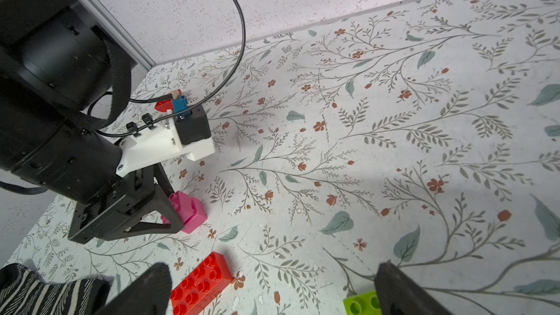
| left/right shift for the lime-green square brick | 0.068 metres right |
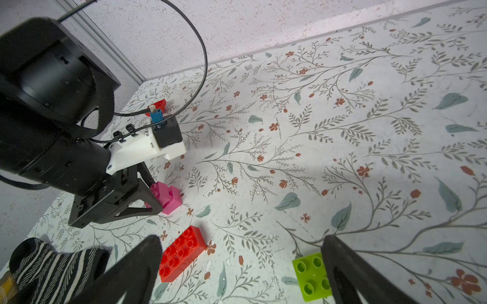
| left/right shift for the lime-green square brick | 0.065 metres right |
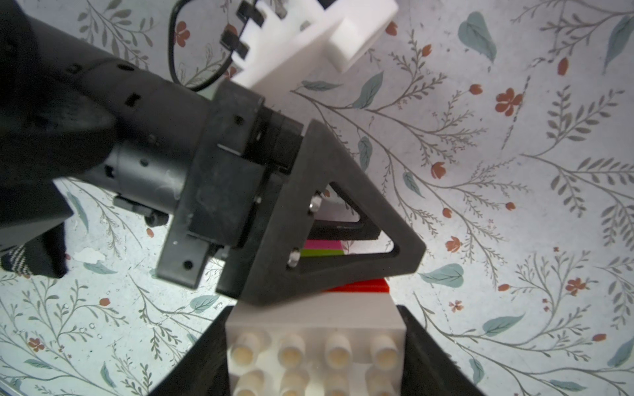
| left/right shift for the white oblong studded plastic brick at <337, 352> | 0.007 metres right |
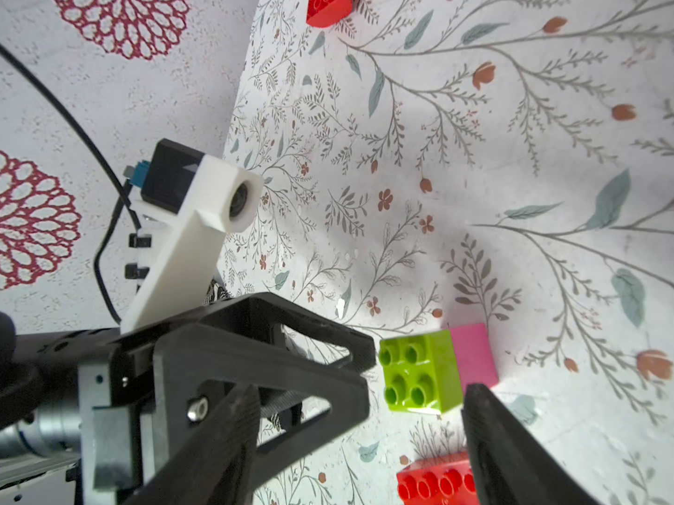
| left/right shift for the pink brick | 0.059 metres right |
